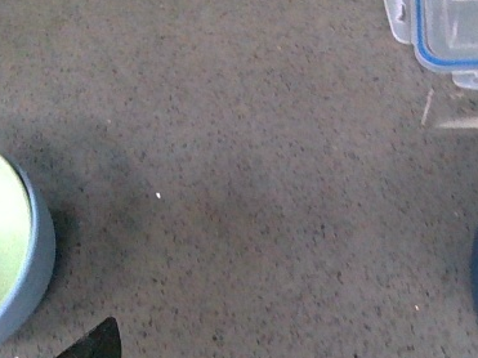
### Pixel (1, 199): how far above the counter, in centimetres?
3.9

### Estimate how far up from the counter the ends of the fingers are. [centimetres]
19.5

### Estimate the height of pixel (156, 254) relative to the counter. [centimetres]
0.0

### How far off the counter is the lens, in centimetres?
29.6

